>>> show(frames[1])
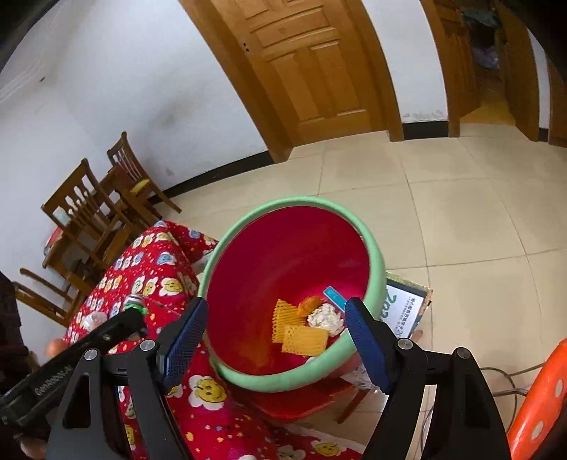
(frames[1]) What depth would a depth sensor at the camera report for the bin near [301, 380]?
It's 6.0 inches away.
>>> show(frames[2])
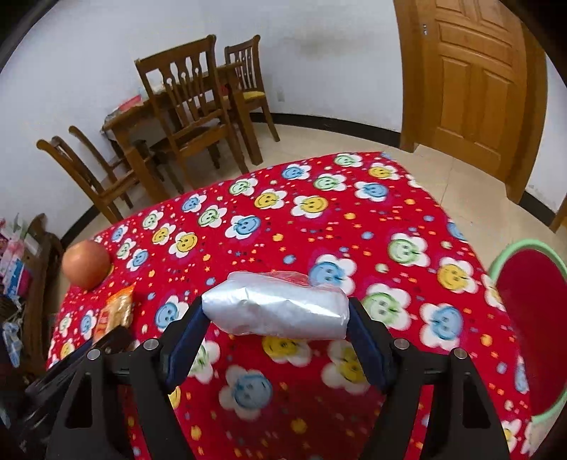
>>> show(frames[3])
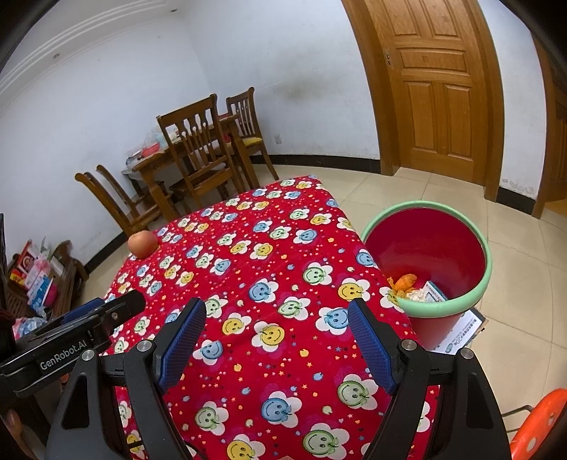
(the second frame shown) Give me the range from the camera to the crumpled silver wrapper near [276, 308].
Depth: 3.7 inches.
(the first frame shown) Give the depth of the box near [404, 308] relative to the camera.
The box near [404, 308] sits about 14.2 inches away.
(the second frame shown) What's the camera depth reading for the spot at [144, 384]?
It's roughly 1.9 inches from the lens.
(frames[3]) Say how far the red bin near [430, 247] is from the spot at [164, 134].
51.2 inches or so.
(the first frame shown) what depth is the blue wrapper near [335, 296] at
I'd say 15.8 inches.
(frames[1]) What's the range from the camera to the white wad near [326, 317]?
The white wad near [326, 317] sits about 15.5 inches away.
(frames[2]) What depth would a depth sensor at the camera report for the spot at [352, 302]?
The depth is 4.0 inches.
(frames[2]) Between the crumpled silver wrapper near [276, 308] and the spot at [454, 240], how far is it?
Estimated: 7.1 inches.
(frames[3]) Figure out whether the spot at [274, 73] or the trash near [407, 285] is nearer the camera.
The trash near [407, 285].
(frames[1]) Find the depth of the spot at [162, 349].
Looks like 2.7 inches.
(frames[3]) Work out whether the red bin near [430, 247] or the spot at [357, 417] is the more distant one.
The red bin near [430, 247], it's more distant.
